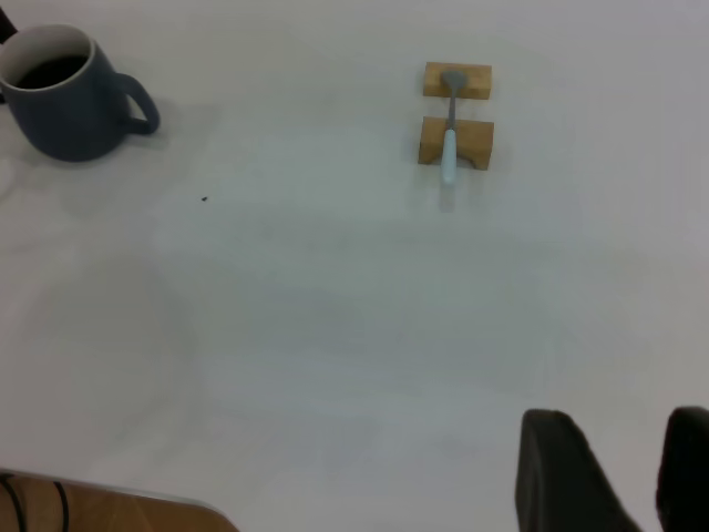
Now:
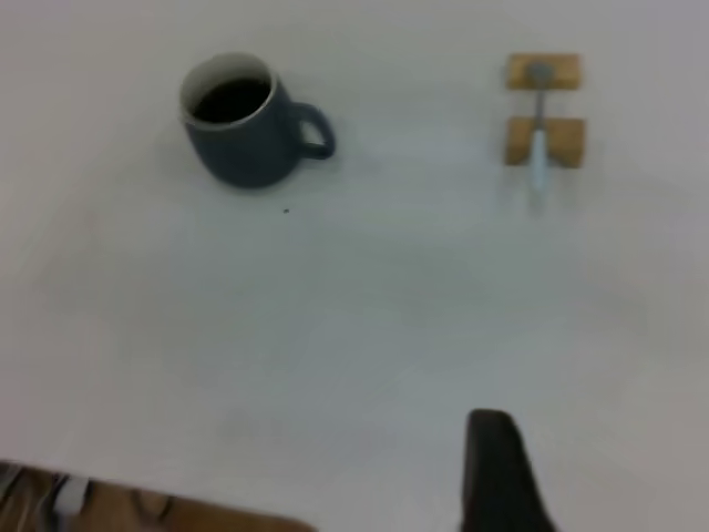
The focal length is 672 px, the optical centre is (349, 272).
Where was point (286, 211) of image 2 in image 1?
[201, 197]
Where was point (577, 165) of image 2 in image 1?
[486, 167]
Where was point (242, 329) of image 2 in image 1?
[148, 311]
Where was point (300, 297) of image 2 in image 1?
[212, 281]
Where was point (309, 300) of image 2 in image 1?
[221, 284]
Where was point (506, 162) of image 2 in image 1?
[418, 161]
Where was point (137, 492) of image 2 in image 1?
[24, 476]
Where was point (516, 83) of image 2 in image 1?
[432, 90]
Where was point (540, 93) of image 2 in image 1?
[453, 100]
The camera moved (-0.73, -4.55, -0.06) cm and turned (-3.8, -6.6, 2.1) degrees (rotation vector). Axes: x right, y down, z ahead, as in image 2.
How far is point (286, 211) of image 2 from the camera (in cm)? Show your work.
Same point in image 1: (201, 197)
Lens distortion: small
With the camera's turn undone = (201, 197) rotated by (3.8, 6.6, -2.1) degrees = (276, 157)
Disparity in y = 157 − 211 = -54 px
Pixels from centre = 157 − 272 = -115 px
Depth = (focal length × move down − pixels from centre × move ahead) / disparity = (672 × (-4.55) − (-115) × (-0.06)) / (-54) = (-3057.6 − 6.9) / (-54) = -3064.5 / (-54) = 56.8 cm
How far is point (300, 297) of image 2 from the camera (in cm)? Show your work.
Same point in image 1: (212, 281)
Lens distortion: small
With the camera's turn undone = (212, 281) rotated by (3.8, 6.6, -2.1) degrees = (291, 240)
Disparity in y = 240 − 297 = -57 px
Pixels from centre = 240 − 272 = -32 px
Depth = (focal length × move down − pixels from centre × move ahead) / disparity = (672 × (-4.55) − (-32) × (-0.06)) / (-57) = (-3057.6 − 1.92) / (-57) = -3059.52 / (-57) = 53.7 cm
